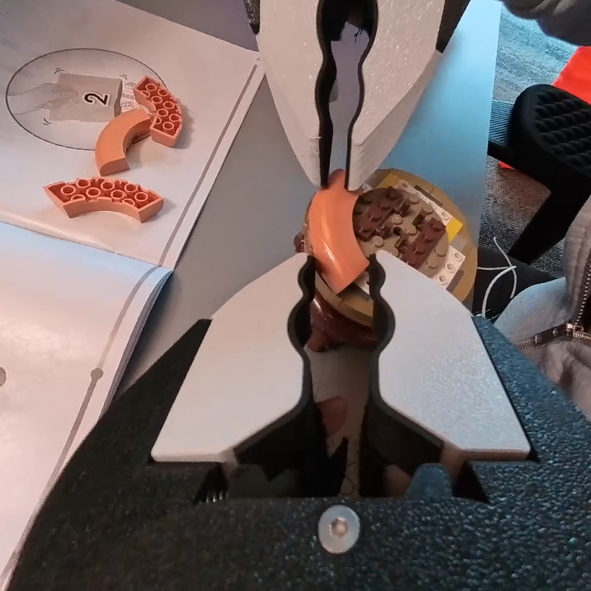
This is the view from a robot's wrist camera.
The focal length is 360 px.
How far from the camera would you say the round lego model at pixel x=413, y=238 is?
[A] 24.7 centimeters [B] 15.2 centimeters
[B]
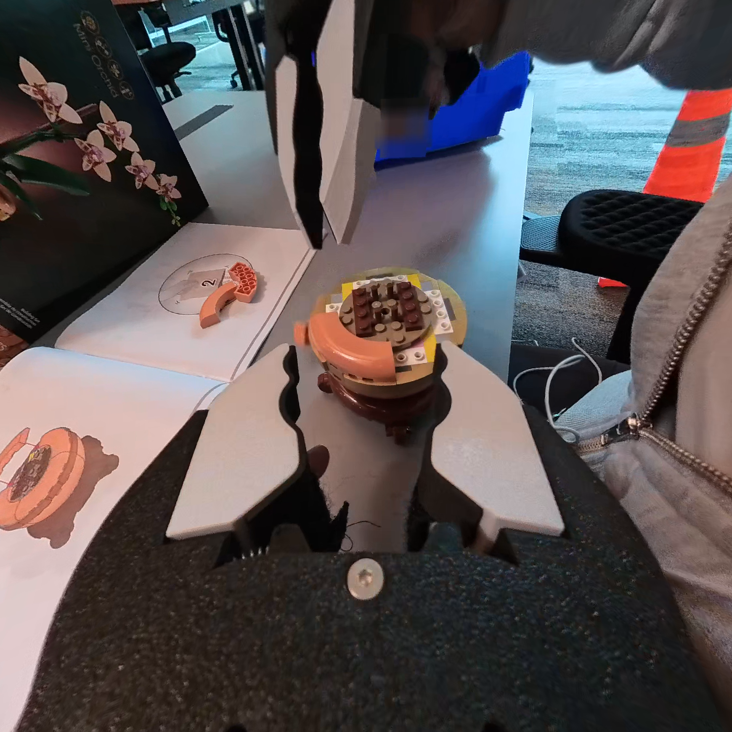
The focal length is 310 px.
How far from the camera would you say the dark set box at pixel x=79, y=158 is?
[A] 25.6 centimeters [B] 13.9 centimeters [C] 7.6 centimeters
[A]
